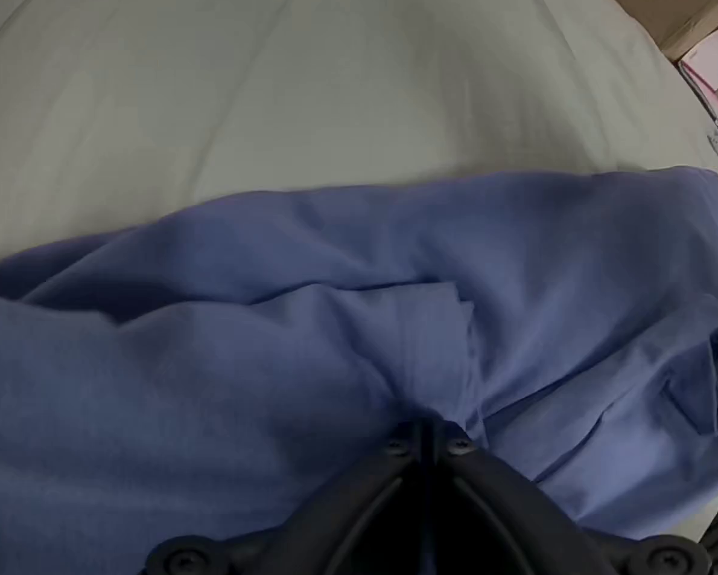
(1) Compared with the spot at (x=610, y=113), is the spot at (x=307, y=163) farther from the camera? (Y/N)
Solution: N
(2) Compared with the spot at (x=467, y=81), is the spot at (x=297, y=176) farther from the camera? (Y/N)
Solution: N
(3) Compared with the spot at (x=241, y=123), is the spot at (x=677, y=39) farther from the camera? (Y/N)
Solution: Y
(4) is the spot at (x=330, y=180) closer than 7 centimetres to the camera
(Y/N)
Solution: N
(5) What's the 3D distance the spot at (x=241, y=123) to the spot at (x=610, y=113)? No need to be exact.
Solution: about 26 centimetres
